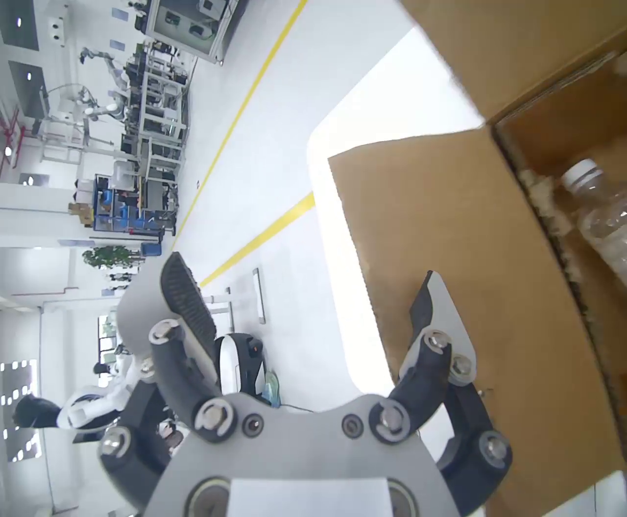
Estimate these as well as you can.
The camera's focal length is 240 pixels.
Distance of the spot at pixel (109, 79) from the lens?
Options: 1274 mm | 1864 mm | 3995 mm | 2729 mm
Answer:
3995 mm
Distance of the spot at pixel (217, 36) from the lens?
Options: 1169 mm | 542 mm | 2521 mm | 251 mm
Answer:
2521 mm
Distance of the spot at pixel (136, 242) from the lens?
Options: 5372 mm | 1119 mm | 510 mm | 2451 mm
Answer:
5372 mm
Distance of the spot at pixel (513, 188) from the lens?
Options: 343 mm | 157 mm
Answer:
157 mm
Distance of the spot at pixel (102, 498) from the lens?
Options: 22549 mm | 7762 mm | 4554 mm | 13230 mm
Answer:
4554 mm
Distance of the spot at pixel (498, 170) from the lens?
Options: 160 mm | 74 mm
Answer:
160 mm
